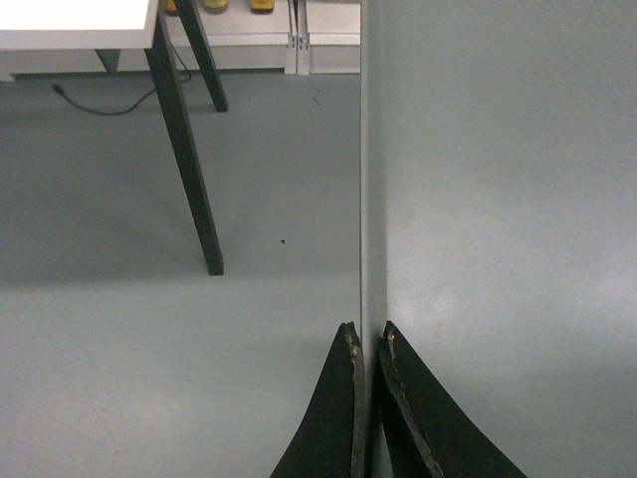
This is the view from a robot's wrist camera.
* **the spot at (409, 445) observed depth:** 0.072 m
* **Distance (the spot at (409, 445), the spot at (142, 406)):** 0.975 m
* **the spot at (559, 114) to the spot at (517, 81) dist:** 0.018 m
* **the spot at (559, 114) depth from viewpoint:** 0.132 m
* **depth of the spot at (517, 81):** 0.138 m
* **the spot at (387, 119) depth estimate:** 0.139 m
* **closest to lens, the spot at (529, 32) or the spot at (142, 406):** The spot at (529, 32)
